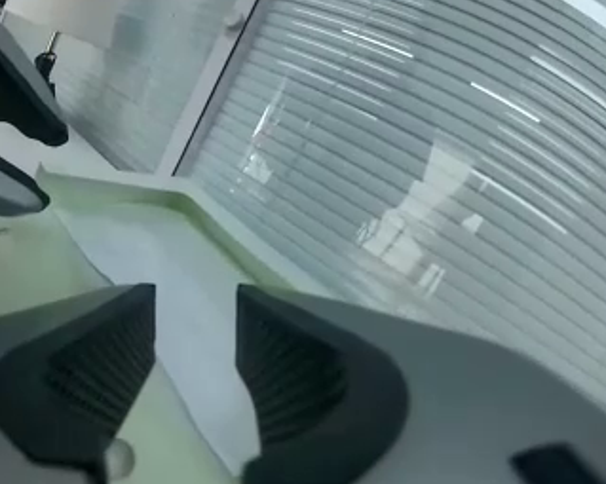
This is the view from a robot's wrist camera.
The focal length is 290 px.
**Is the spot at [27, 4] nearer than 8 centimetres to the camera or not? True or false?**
False

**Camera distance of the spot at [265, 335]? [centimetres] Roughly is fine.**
Somewhere near 9 centimetres.

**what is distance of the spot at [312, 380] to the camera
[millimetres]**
79 millimetres from the camera.

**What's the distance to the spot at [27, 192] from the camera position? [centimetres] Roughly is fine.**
9 centimetres or so.

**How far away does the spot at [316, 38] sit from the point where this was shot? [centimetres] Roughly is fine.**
31 centimetres or so.

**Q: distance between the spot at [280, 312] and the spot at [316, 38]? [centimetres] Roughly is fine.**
About 34 centimetres apart.

